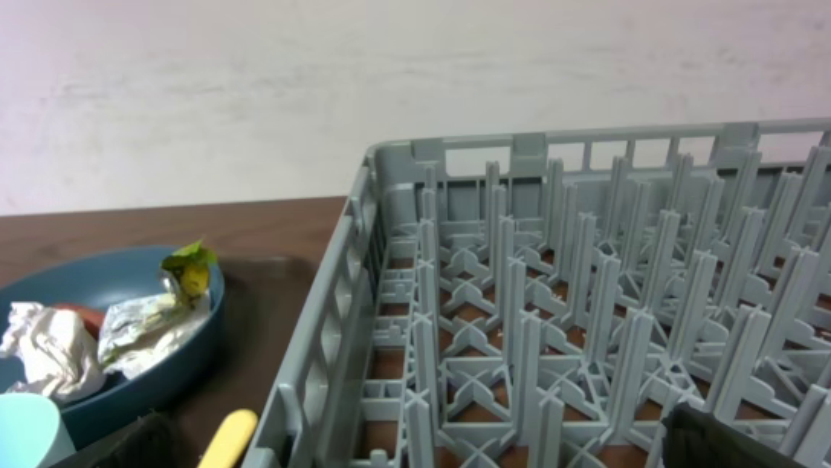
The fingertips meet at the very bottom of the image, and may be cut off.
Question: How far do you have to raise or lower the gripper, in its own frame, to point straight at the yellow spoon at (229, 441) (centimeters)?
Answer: 14.1cm down

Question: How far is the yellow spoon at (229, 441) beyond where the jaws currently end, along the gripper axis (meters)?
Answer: Approximately 0.152m

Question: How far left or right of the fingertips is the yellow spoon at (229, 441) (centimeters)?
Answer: 10.8cm to the left

